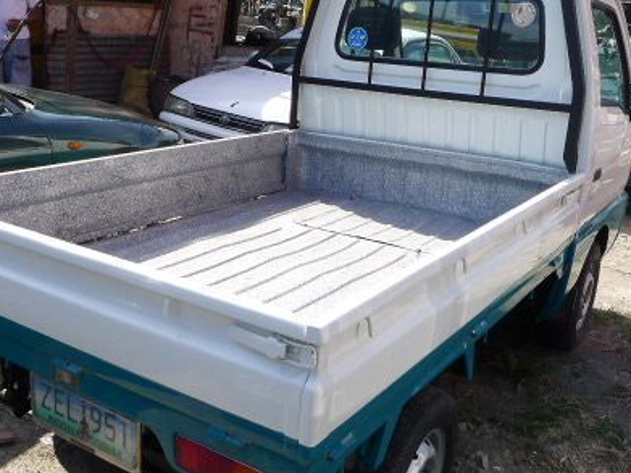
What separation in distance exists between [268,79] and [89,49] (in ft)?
10.1

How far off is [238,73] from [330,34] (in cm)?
343

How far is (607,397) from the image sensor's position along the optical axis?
4.23 metres

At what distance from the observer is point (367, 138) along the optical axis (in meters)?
4.27

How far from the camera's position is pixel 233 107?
675cm

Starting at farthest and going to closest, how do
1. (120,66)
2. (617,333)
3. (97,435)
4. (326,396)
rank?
(120,66), (617,333), (97,435), (326,396)

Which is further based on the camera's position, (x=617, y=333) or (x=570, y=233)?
(x=617, y=333)

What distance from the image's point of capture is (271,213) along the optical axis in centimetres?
382

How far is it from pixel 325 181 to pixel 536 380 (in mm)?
1574

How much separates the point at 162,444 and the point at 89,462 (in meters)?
1.17

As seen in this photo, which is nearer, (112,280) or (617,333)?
(112,280)

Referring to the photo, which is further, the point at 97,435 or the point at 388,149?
the point at 388,149

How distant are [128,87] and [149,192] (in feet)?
22.3

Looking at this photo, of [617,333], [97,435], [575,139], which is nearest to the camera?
[97,435]

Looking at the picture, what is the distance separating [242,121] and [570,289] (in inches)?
131

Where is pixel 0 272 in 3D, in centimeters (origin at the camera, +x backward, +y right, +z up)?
(-225, -92, -10)

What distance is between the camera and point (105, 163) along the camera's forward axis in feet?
10.3

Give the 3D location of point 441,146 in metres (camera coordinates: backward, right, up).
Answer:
(-4.10, 0.65, 0.47)

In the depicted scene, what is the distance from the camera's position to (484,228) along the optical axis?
2.54m

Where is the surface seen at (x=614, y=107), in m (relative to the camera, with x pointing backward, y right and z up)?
(-4.32, 1.60, 0.69)

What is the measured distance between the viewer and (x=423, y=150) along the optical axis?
407 centimetres

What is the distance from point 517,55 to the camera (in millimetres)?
3880

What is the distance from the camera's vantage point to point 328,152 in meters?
4.32
